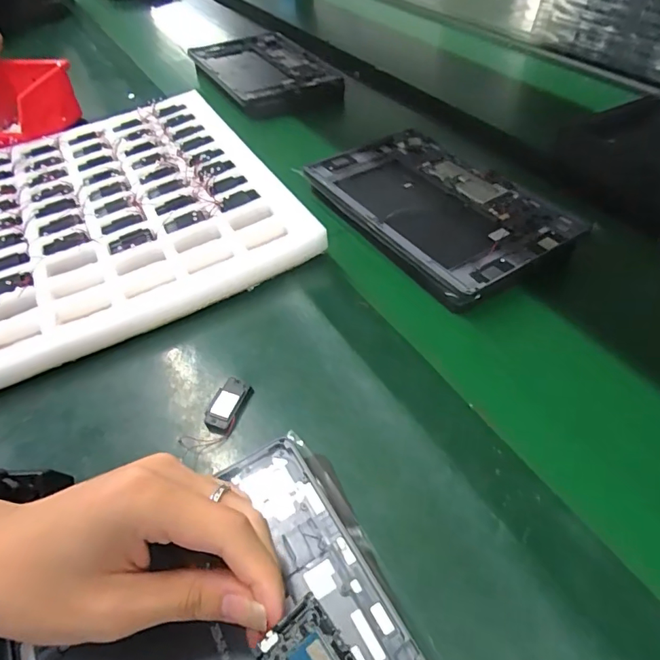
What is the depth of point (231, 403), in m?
0.311
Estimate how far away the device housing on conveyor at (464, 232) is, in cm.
44.2
